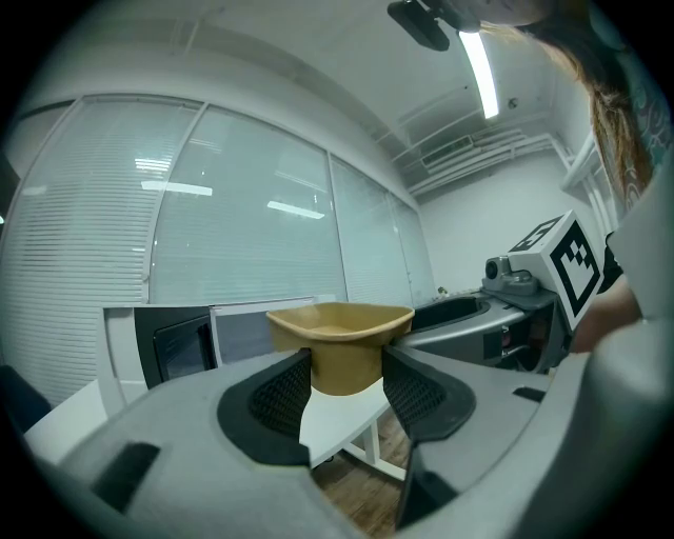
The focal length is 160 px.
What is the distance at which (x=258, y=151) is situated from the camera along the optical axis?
0.82m

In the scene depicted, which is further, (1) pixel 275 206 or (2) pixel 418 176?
(2) pixel 418 176

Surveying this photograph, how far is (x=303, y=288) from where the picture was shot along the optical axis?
90.0 centimetres

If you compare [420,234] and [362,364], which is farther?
[420,234]

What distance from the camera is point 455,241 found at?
95.40 inches

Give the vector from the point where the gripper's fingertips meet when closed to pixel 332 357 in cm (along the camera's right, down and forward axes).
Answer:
(-1.4, -0.2, -2.2)

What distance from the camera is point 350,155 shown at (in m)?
1.53

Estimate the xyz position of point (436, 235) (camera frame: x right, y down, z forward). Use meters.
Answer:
(1.721, -0.653, 2.648)

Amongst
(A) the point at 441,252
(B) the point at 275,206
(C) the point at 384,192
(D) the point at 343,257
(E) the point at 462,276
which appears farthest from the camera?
(A) the point at 441,252

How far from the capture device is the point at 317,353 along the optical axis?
0.295 ft

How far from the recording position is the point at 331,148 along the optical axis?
132.8 centimetres

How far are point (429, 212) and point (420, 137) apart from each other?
135.5cm

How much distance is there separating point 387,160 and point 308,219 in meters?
2.21

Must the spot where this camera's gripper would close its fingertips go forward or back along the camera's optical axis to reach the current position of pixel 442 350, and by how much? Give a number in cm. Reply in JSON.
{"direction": "back", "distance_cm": 1.8}

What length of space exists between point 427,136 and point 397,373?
3.25 metres

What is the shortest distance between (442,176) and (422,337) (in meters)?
3.16

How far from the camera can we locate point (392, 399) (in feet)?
0.26

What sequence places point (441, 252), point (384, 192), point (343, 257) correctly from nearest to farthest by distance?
point (343, 257)
point (384, 192)
point (441, 252)

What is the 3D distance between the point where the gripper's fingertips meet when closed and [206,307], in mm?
403

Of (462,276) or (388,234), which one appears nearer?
(388,234)

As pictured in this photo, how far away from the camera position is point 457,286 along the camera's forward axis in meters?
2.37

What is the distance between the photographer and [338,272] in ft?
3.62

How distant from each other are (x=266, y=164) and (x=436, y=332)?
118.9cm

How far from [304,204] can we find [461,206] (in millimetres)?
2808

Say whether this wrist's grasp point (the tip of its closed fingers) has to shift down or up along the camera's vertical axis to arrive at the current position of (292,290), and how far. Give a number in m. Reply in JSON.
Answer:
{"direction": "down", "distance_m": 0.053}

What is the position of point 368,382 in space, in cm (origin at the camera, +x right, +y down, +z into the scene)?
(1.7, 7.7, 9.5)

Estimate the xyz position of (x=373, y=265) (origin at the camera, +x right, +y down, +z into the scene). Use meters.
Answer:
(0.272, -0.044, 1.402)
